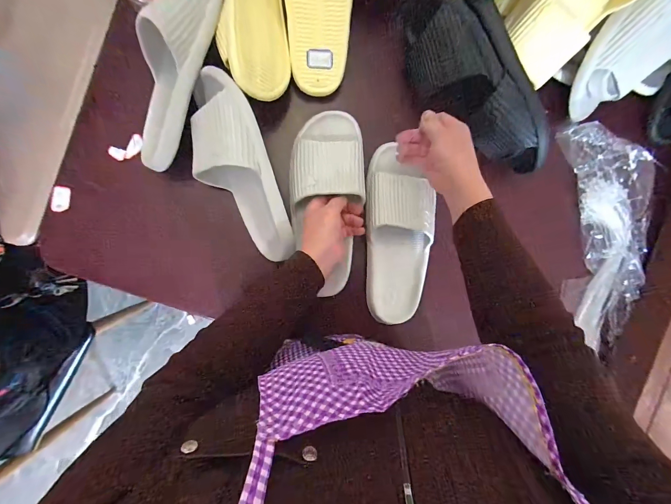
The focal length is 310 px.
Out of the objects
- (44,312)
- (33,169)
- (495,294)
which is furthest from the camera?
(44,312)

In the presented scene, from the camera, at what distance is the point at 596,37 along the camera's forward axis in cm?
45.4

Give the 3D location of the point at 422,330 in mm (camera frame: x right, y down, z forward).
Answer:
(146, 132, 517)

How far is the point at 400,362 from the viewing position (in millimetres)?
286

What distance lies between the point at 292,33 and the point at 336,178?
0.719 ft

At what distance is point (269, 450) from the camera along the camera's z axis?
0.563ft

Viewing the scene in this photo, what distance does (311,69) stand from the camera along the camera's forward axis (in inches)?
18.25

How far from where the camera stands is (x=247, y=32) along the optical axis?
1.333 feet

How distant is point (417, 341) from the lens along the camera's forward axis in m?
0.513

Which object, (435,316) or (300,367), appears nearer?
(300,367)

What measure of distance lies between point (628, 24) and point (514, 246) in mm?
384

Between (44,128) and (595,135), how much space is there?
83.8cm

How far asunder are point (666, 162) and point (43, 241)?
1038mm

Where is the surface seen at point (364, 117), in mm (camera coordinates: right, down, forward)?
(49, -224, 512)

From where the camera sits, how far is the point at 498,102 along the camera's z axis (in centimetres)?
42.8

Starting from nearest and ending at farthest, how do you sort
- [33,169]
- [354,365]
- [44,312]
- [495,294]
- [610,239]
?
1. [354,365]
2. [495,294]
3. [33,169]
4. [610,239]
5. [44,312]

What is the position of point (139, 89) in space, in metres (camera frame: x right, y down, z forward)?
(-0.296, -0.245, 0.466)

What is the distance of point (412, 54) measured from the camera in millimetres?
460

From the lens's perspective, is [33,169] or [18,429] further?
[18,429]

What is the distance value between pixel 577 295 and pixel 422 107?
0.429 m

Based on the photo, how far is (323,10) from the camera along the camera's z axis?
0.434 m

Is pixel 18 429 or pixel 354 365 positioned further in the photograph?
pixel 18 429

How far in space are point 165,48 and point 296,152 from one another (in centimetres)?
20.1
